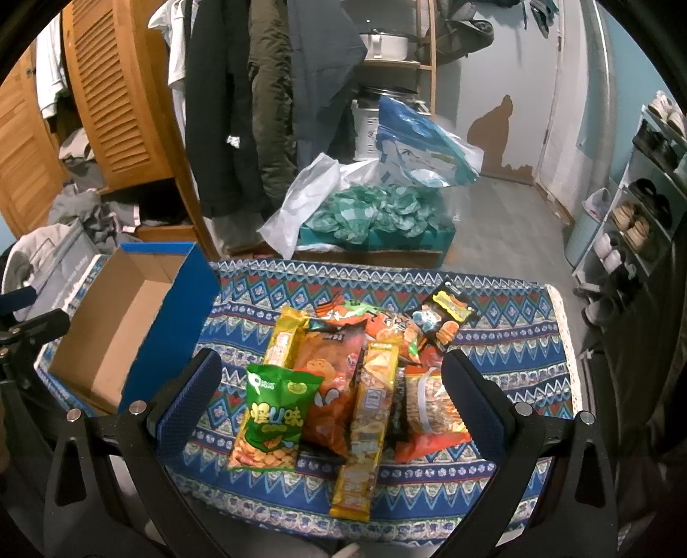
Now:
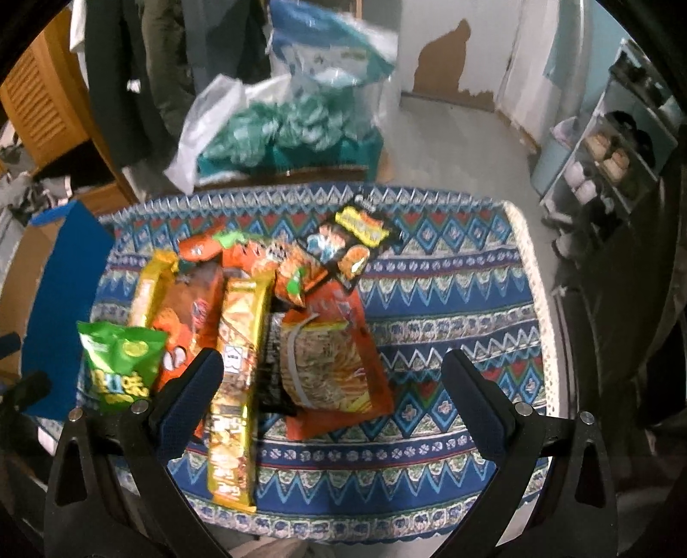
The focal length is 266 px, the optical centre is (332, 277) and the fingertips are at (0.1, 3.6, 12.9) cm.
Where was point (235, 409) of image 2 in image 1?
[373, 435]
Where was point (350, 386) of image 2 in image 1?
[456, 415]
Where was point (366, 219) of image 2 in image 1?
[455, 301]
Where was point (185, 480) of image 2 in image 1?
[302, 499]
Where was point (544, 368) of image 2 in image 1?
[573, 408]
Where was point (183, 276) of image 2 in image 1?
[333, 334]
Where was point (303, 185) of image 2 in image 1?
[403, 268]
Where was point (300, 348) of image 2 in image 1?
[430, 389]
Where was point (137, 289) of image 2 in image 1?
[272, 339]
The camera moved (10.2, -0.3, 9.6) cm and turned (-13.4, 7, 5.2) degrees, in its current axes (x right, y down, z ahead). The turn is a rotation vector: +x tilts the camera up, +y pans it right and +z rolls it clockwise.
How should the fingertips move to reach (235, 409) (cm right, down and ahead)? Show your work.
In image 1: (373, 435)
Lens distortion: too large to triangulate
Depth by eye ≈ 18.5 cm
Right of the camera ≈ -7.8 cm
Down from the camera ≈ 10.6 cm
From the fingertips = (right, down, depth) - fingertips = (-7.8, 10.6, 18.5) - (0.1, 3.6, 12.9) = (-7.9, 7.0, 5.6) cm
Between the fingers? no
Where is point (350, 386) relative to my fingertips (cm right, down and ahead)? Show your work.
In image 1: (456, 415)
Lens distortion: too large to triangulate
Depth by eye ≈ 18.7 cm
Right of the camera ≈ 1.3 cm
Down from the camera ≈ 8.1 cm
From the fingertips = (right, down, depth) - fingertips = (1.3, 8.1, 18.7) - (0.1, 3.6, 12.9) = (1.2, 4.5, 5.8) cm
Between the fingers? no
